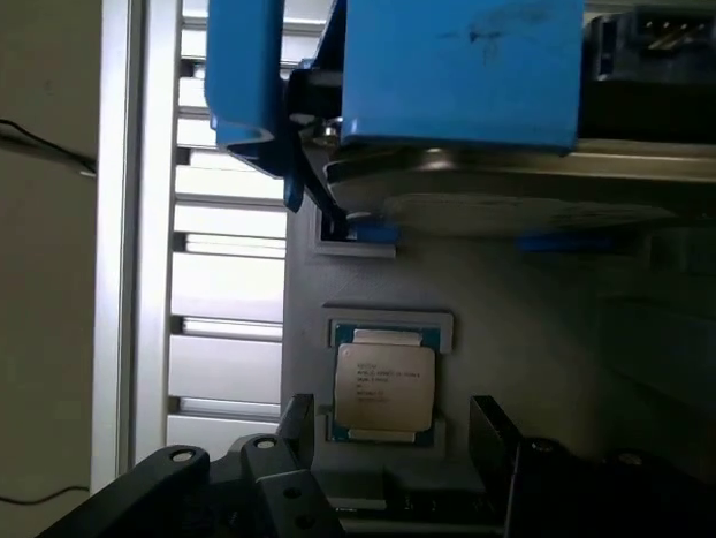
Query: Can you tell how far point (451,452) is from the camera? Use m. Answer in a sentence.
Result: From the viewpoint of this photo, point (451,452) is 0.203 m away.
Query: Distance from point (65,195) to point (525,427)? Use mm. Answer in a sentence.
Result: From point (525,427) to point (65,195) it is 1141 mm.
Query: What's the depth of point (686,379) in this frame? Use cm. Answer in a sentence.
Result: From where the picture was taken, point (686,379) is about 14.4 cm away.
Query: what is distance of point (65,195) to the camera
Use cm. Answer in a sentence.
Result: Along the camera's viewing axis, point (65,195) is 102.9 cm out.
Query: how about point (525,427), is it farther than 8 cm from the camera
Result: Yes.
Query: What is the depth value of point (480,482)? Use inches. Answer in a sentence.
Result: From where the picture was taken, point (480,482) is about 8.0 in away.
